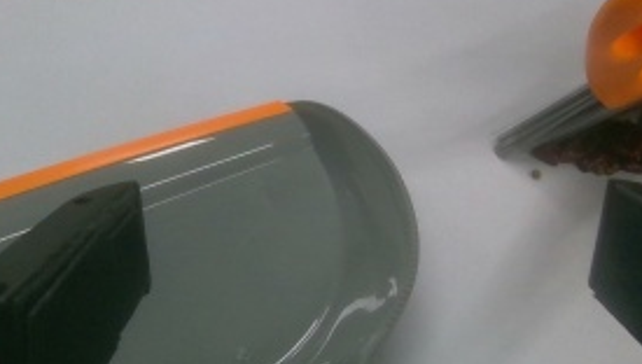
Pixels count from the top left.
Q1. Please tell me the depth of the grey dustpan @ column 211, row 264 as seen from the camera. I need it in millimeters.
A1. Looks like 195mm.

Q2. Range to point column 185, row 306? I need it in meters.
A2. Roughly 0.181m.

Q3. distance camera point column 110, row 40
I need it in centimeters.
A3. That's 29.6cm.

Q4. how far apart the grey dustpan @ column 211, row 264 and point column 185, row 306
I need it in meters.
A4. Roughly 0.020m in a straight line.

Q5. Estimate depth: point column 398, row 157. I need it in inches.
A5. About 10.1in from the camera.

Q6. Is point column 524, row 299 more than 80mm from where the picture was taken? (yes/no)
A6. Yes

